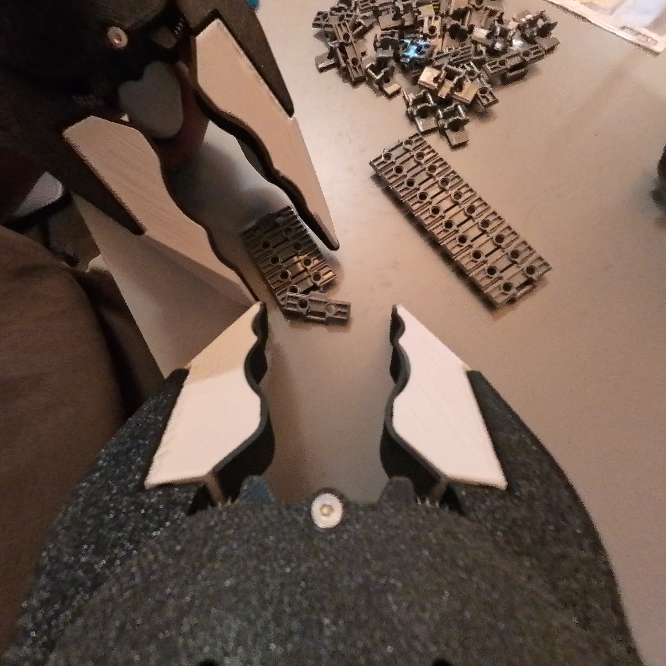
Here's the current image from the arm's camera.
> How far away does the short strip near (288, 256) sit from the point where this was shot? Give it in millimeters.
~172 mm.
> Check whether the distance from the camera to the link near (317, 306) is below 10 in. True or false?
True.
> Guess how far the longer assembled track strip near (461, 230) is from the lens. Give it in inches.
~6.4 in.
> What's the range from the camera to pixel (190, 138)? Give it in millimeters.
~166 mm.
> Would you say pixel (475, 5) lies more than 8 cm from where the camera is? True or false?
True.
